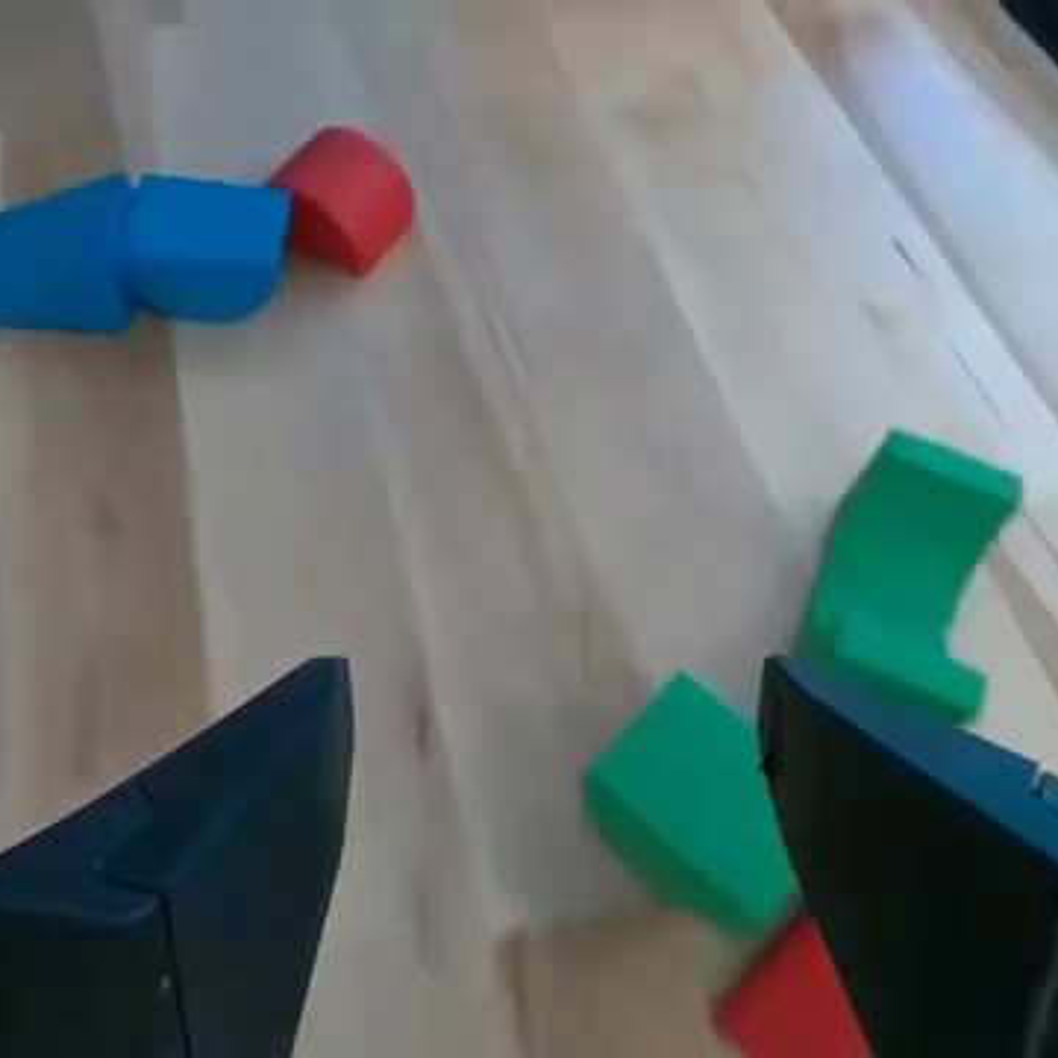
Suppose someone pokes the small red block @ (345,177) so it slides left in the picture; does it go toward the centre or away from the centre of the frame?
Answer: away from the centre
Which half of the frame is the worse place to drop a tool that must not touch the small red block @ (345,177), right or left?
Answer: left
